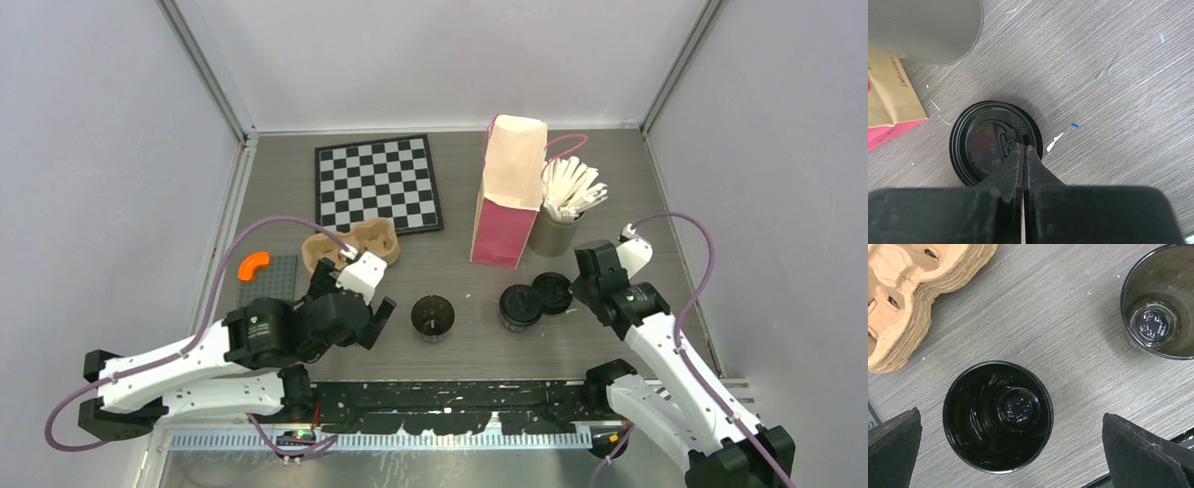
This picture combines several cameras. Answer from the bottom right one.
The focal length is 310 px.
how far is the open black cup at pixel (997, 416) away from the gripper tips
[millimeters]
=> Approx. 180 millimeters.
